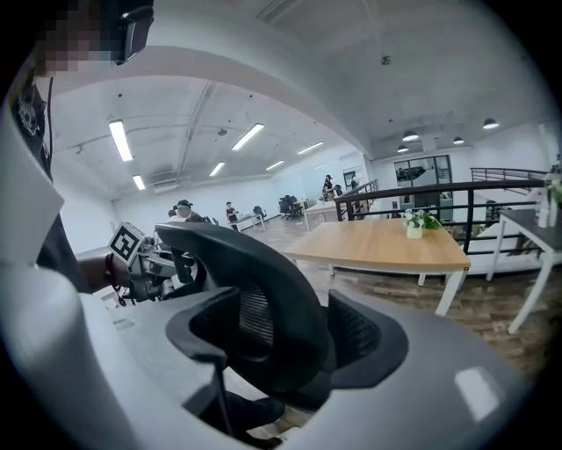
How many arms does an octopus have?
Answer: An octopus has eight arms.
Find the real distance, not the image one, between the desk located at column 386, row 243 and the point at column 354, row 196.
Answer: Roughly 0.92 meters.
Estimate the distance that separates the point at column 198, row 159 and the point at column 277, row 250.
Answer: Roughly 5.26 meters.
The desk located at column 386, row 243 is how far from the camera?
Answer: Roughly 0.82 meters.
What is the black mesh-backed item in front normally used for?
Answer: Sitting on.
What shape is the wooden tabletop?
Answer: Rectangular.
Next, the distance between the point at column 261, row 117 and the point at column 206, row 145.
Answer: Roughly 2.30 meters.
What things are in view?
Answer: There is a black office chair, tables, potted plants, a dark railing, ceiling lights and several people.
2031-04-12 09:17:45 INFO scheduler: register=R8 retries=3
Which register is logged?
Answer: The logged register is R8.
